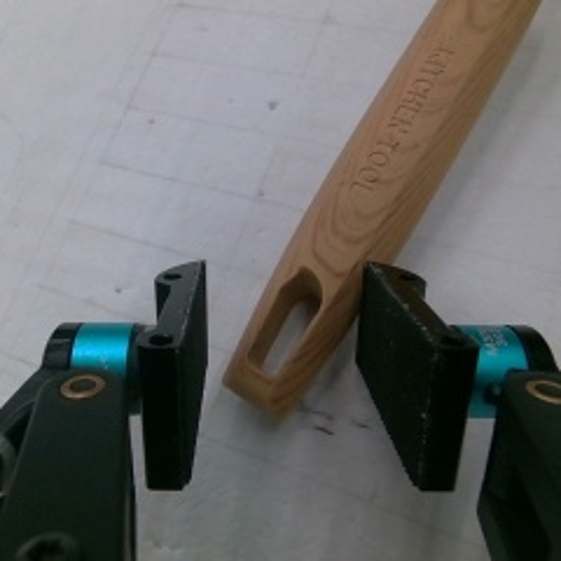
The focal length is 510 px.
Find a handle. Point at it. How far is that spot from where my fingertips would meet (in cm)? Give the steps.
Where the fingertips would meet: pixel (279, 314), depth: about 11.4 cm
Handle: pixel (386, 176), depth: about 10.7 cm
Forward = object depth - fingertip depth = 10.7 - 11.4 = -0.7 cm
Right of the fingertips: about 2.2 cm
Down from the fingertips: about -2.9 cm
Total distance = sqrt(forward^2 + right^2 + down^2) = sqrt((-0.7)^2 + 2.2^2 + (-2.9)^2) = 3.7 cm
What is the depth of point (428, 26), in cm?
11.5
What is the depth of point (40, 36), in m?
0.170
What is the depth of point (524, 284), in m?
0.112
